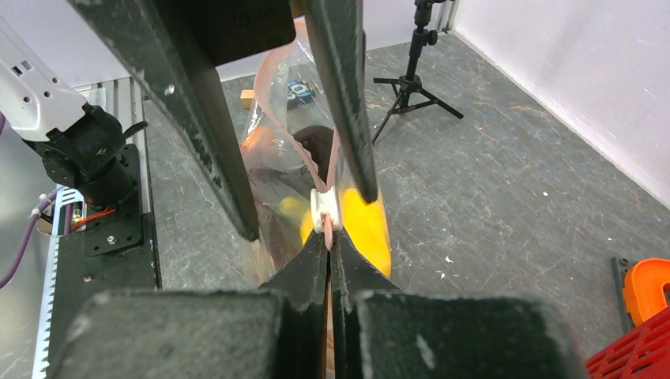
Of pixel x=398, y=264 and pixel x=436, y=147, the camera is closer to pixel x=398, y=264.
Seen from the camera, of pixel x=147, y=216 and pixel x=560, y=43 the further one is pixel x=560, y=43.
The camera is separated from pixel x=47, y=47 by 598 mm.
